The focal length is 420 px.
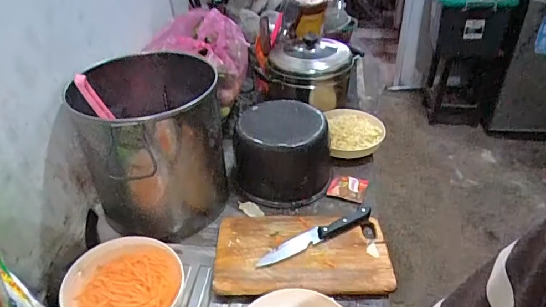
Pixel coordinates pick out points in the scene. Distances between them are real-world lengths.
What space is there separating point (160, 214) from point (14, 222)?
23.6 cm

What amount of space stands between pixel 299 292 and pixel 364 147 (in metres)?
0.453

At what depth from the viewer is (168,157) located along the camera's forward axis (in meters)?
0.775

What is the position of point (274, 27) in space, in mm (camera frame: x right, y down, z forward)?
(6, -410, 1374)

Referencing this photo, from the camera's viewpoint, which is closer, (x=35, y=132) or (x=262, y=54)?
(x=35, y=132)

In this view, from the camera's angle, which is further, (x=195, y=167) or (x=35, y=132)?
(x=195, y=167)

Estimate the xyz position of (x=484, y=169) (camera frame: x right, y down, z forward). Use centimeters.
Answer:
(118.1, 8.8, 234.2)

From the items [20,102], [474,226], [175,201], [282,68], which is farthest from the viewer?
[474,226]

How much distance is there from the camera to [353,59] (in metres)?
1.186

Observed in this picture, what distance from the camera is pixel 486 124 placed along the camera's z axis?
2.430m

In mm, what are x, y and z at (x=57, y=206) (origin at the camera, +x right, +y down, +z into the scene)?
(-403, 99, 787)

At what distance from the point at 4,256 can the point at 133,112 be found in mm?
352

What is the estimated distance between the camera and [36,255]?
73.3cm

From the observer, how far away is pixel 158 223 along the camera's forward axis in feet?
2.628

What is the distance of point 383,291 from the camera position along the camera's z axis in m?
0.709

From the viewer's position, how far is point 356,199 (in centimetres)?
91.4

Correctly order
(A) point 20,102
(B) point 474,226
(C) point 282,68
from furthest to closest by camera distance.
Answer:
(B) point 474,226 > (C) point 282,68 > (A) point 20,102

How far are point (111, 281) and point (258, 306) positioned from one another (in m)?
0.258

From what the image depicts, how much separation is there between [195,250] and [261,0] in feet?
5.017

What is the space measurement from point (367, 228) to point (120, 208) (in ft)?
1.585

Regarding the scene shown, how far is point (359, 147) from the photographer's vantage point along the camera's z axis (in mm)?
1013

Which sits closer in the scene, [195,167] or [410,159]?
[195,167]

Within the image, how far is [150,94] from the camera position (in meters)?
0.888
